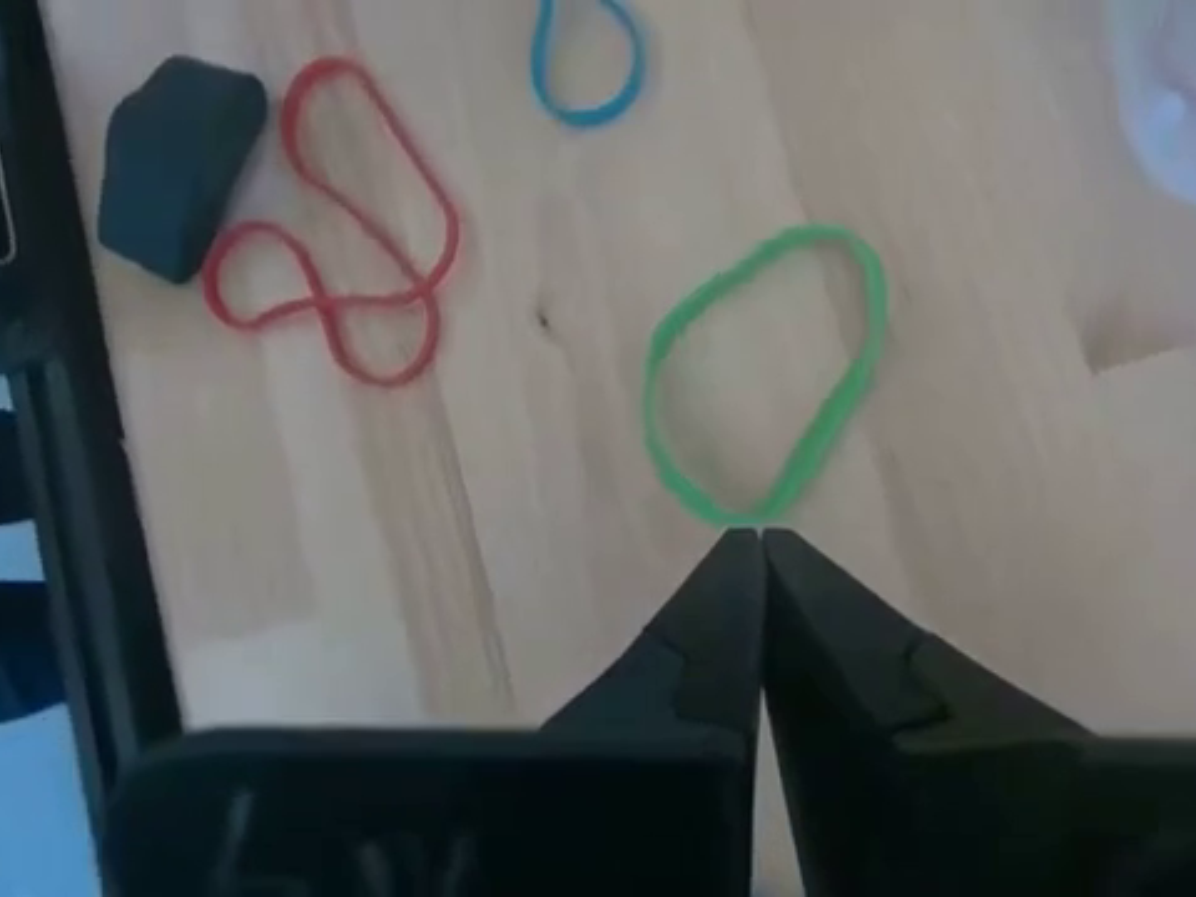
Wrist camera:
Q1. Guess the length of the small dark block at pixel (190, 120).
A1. 5.1 centimeters

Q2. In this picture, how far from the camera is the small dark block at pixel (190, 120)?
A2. 19.2 centimeters

